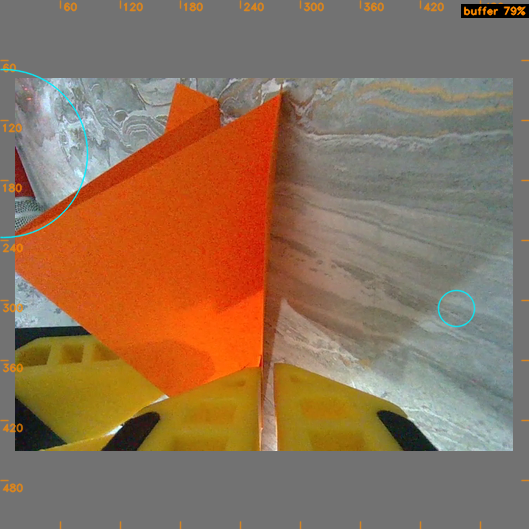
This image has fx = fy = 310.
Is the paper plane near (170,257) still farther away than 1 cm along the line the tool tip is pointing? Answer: yep
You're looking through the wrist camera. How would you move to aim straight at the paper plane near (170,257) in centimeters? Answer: 3.1 left, 3.2 up
